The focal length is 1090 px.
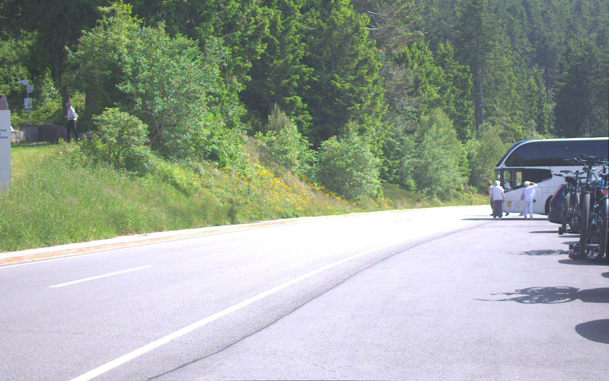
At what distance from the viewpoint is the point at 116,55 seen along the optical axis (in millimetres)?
44854

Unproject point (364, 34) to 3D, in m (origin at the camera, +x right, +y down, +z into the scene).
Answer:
(4.25, -10.26, 73.89)

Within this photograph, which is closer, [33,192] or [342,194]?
[33,192]

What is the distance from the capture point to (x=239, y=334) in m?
10.4

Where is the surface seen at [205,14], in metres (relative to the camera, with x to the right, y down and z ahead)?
(-4.87, -8.61, 54.63)

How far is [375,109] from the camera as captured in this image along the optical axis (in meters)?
73.8

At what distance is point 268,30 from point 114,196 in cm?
3174

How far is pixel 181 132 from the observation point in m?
46.7

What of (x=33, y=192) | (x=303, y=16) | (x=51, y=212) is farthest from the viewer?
(x=303, y=16)

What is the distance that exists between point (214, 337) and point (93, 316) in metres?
2.51

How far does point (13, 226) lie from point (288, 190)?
93.6ft

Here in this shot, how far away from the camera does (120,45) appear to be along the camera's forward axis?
45839 mm

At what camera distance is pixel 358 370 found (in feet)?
27.7

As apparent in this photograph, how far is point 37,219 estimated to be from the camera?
94.2ft

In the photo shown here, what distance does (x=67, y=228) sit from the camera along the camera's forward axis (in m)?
30.3

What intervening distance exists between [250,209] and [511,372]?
3881cm

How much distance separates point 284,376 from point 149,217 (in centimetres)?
2840

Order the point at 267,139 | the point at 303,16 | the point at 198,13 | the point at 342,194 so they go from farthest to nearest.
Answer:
1. the point at 303,16
2. the point at 342,194
3. the point at 267,139
4. the point at 198,13

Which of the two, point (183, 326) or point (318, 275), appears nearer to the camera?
point (183, 326)

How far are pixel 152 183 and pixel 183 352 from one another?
103 ft

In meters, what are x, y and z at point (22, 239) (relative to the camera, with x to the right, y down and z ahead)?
(-7.11, 1.32, 27.61)

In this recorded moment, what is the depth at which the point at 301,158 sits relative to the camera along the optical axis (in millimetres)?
59284

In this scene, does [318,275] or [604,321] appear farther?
[318,275]
